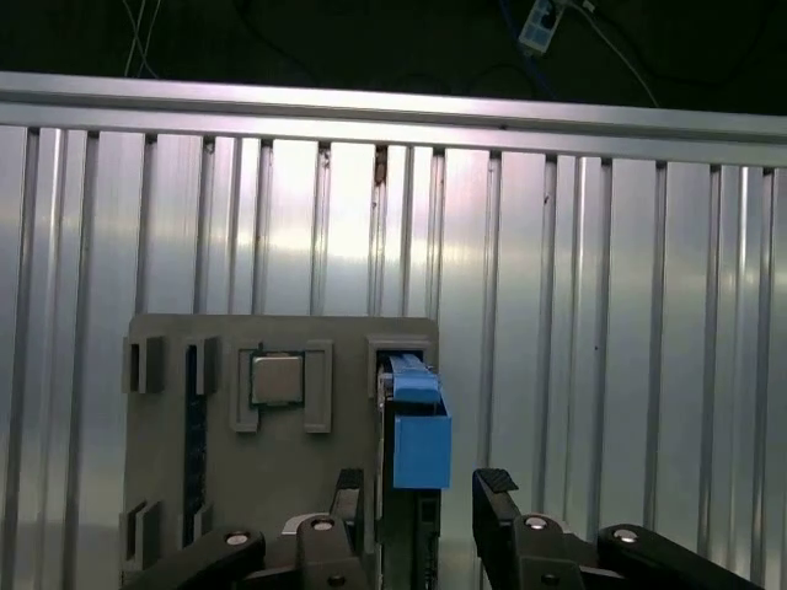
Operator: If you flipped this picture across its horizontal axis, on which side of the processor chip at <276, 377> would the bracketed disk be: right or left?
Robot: Right.
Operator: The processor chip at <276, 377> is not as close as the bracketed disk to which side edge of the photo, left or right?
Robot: Right.
